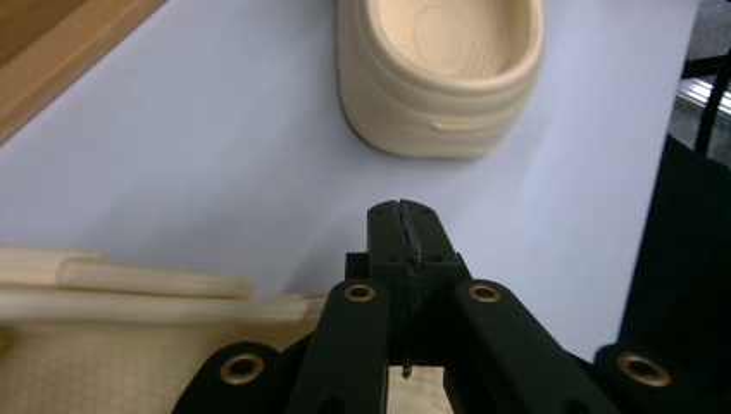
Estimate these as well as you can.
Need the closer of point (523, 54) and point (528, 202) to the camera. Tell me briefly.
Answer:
Point (523, 54).
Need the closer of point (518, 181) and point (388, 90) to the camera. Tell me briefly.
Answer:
Point (388, 90).
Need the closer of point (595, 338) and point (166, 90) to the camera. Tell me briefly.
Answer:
Point (595, 338).
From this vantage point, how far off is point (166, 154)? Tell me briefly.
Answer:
Its depth is about 168 mm.
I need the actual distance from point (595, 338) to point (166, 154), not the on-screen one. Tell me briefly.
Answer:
That's roughly 202 mm.
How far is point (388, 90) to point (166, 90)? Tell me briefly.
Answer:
Roughly 113 mm.
